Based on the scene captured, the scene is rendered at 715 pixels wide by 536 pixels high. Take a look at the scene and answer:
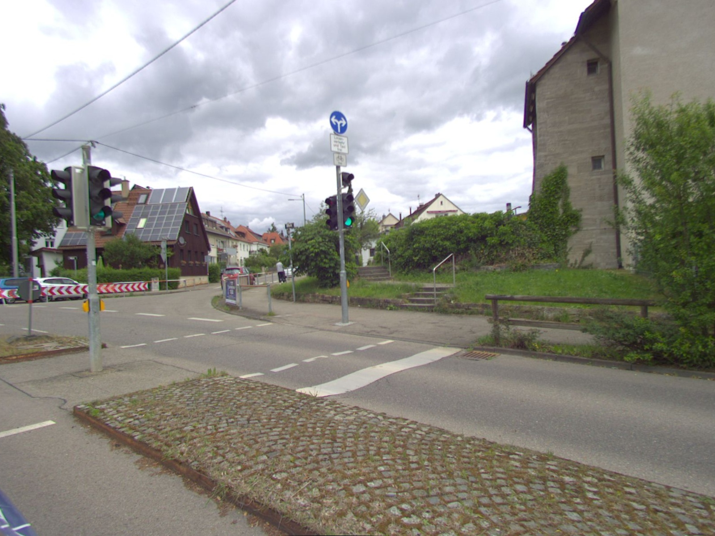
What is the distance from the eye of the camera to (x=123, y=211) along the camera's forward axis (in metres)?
40.7

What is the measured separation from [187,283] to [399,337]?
3592cm

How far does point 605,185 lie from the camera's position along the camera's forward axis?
15.4 m

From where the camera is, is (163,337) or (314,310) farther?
(314,310)

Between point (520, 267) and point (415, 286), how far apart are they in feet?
12.3

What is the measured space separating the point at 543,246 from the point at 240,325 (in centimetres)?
1021

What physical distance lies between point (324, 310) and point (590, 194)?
386 inches

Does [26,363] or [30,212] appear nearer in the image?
[26,363]

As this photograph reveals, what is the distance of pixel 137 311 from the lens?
1737cm

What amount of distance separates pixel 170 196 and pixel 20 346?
119ft

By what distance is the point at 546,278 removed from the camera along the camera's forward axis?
13.3m

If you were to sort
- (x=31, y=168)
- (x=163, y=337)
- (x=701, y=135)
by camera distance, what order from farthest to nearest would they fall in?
(x=31, y=168), (x=163, y=337), (x=701, y=135)

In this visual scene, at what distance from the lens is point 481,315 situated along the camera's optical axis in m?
11.3

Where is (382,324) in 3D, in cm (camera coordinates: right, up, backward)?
(61, -138, -1107)

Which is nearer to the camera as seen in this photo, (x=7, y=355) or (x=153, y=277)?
(x=7, y=355)

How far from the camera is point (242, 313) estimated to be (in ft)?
49.3

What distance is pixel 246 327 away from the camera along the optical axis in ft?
39.7

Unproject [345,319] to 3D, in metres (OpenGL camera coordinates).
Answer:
(-0.31, -1.23, -11.06)

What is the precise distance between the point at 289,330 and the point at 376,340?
2715mm

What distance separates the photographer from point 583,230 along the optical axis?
15.6 m

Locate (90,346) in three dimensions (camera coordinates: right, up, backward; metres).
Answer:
(-5.34, -1.53, -8.68)

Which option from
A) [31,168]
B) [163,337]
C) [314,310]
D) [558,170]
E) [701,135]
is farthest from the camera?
[31,168]

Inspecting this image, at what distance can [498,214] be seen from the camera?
1581 centimetres
